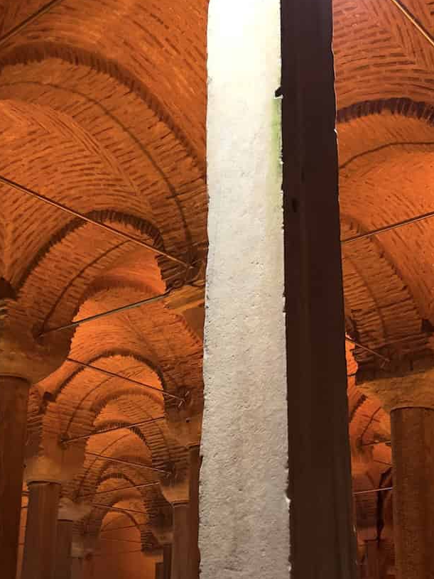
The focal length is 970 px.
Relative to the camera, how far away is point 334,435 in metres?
3.14

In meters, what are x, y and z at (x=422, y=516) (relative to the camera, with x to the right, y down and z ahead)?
(2.13, 2.35, 9.83)

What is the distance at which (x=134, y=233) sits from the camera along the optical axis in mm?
10309

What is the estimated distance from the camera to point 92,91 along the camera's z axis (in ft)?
29.2

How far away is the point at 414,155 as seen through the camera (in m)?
9.98

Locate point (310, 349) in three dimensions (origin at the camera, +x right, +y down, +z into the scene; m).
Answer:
(0.31, 0.20, 3.15)

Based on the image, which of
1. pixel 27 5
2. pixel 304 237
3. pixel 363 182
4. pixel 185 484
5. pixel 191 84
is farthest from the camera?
pixel 185 484

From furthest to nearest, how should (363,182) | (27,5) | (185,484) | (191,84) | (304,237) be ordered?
(185,484) → (363,182) → (191,84) → (27,5) → (304,237)

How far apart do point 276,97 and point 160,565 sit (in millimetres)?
17736

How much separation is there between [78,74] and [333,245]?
5673mm

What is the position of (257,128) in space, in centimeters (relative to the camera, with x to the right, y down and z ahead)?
(14, -57, 346)

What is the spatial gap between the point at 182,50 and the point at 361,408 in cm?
925

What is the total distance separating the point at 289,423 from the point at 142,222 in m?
7.44

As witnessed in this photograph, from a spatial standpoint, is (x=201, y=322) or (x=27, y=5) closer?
(x=27, y=5)

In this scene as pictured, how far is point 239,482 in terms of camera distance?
2960mm

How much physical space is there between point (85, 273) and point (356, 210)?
310 centimetres

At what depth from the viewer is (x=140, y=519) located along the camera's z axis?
81.8 ft

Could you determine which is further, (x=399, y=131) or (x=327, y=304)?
(x=399, y=131)

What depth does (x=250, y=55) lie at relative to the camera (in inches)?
143

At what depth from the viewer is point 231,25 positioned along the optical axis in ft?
12.4

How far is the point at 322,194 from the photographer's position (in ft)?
11.5

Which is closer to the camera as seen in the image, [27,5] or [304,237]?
[304,237]

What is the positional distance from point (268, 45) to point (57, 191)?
23.8 feet
